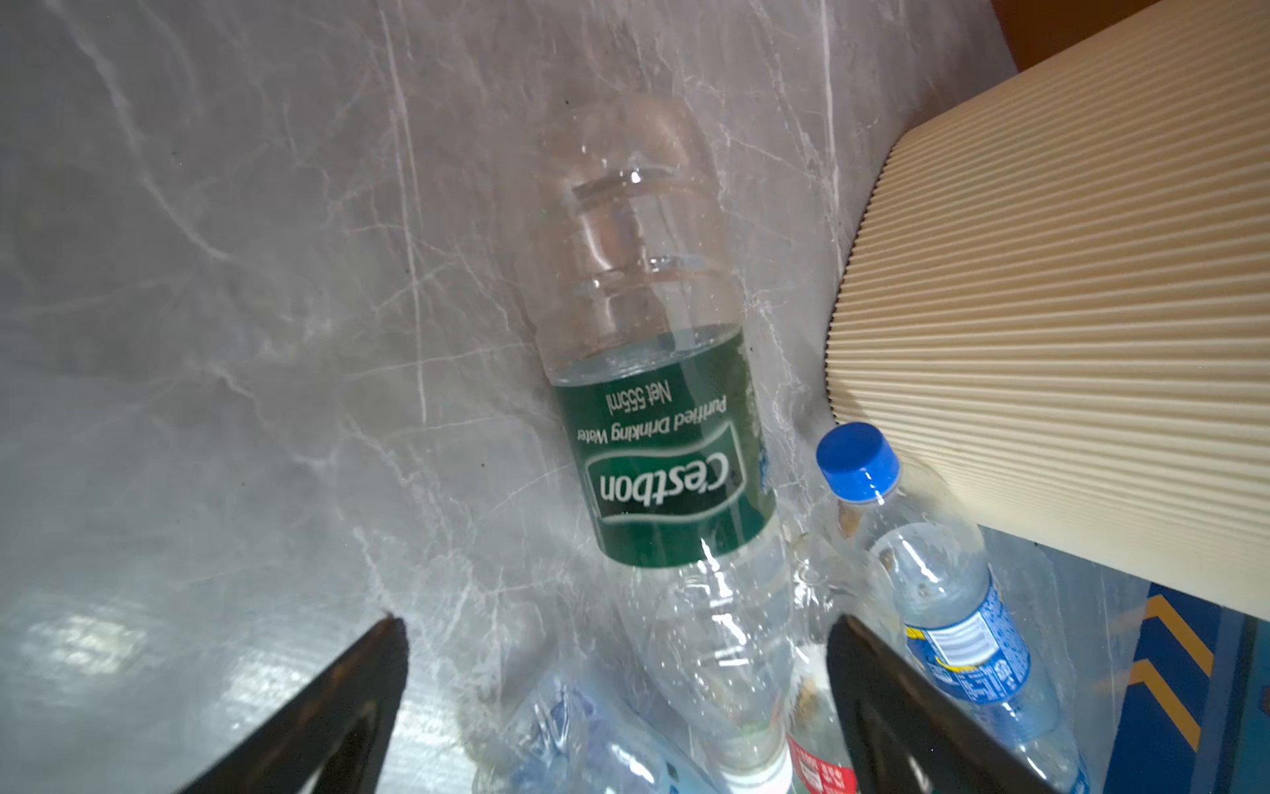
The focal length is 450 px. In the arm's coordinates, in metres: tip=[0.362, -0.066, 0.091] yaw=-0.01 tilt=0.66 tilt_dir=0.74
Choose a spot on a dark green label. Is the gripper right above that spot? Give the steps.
Dark green label: pixel (663, 448)
Where the gripper would land: (509, 533)
Gap right in the picture ≈ 0.026 m
Gap up in the picture ≈ 0.035 m
Picture right, in the arm's axes = (cos(yaw), sin(yaw)) = (cos(-0.01), sin(-0.01)) = (1.000, -0.010)
Picture up, in the arm's axes = (-sin(yaw), cos(yaw)) = (0.010, 1.000)
Move = gap right · picture right + gap up · picture up = 0.026 · (1.000, -0.010) + 0.035 · (0.010, 1.000) = (0.026, 0.035) m
New position = tip + move = (0.362, -0.066) + (0.026, 0.035) = (0.388, -0.031) m
Length of the move = √(0.026² + 0.035²) = 0.044 m
Lined up (within 0.02 m)? 0.044 ≥ 0.02, so no
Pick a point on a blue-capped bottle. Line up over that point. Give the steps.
Blue-capped bottle: pixel (947, 583)
Where the gripper would land: (509, 533)
Gap right in the picture ≈ 0.194 m
Gap up in the picture ≈ -0.040 m
Picture right, in the arm's axes = (cos(yaw), sin(yaw)) = (cos(-0.01), sin(-0.01)) = (1.000, -0.010)
Picture up, in the arm's axes = (-sin(yaw), cos(yaw)) = (0.010, 1.000)
Move = gap right · picture right + gap up · picture up = 0.194 · (1.000, -0.010) + (-0.040) · (0.010, 1.000) = (0.194, -0.042) m
New position = tip + move = (0.362, -0.066) + (0.194, -0.042) = (0.556, -0.108) m
Length of the move = √(0.194² + (-0.042)²) = 0.198 m
Lined up already (within 0.02 m)? 0.198 ≥ 0.02, so no
